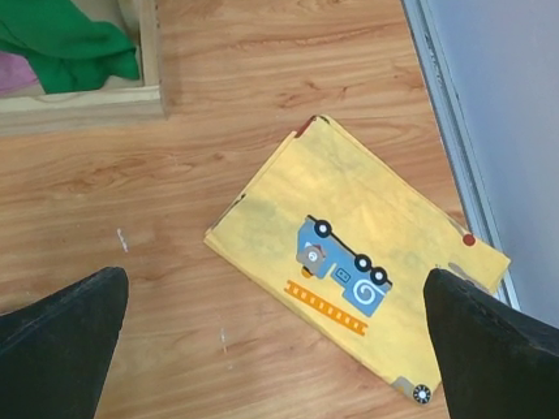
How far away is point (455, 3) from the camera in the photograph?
2.047ft

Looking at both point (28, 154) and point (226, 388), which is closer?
point (226, 388)

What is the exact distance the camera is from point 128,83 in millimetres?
571

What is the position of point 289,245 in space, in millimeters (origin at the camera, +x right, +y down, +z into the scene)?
(11, 37, 528)

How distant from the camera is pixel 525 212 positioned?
1.822 ft

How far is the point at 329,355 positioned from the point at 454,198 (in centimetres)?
22.9

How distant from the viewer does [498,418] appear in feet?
0.32

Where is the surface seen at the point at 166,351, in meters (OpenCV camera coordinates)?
(-0.112, 0.142, 0.506)

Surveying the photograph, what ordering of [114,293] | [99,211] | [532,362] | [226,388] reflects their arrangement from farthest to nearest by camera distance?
1. [99,211]
2. [226,388]
3. [114,293]
4. [532,362]

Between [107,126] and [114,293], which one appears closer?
[114,293]

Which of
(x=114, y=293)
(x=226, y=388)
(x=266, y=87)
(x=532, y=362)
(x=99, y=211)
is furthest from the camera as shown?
(x=266, y=87)

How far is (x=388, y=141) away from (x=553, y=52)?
0.621 feet

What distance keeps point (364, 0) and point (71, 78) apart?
1.190ft

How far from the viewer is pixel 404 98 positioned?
60.6 cm

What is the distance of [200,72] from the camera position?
590 millimetres

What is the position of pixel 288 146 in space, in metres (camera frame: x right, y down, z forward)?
(0.011, -0.070, 0.569)

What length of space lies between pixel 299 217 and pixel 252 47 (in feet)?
0.72

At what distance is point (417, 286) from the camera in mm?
530

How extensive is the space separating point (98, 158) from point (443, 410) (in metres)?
0.45

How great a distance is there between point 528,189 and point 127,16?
470mm

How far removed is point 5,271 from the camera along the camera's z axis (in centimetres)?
51.3

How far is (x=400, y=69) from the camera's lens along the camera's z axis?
616 mm

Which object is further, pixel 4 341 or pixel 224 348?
pixel 224 348
